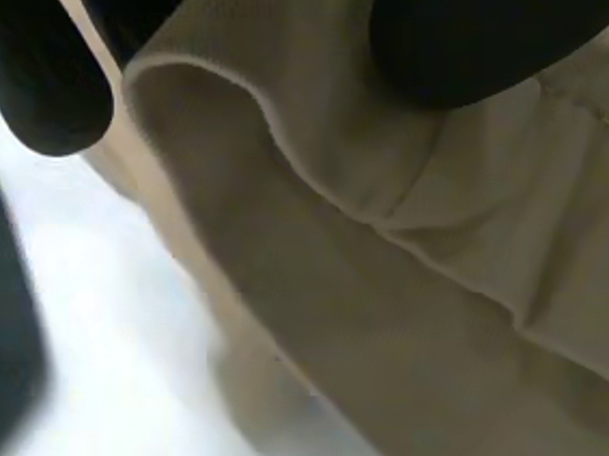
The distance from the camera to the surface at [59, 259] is 33.1 cm.
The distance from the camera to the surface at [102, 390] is 27.4 cm.
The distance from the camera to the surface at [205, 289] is 27.6 cm.
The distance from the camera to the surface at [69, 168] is 36.9 cm.
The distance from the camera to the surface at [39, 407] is 28.5 cm.
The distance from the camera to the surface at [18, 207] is 37.4 cm.
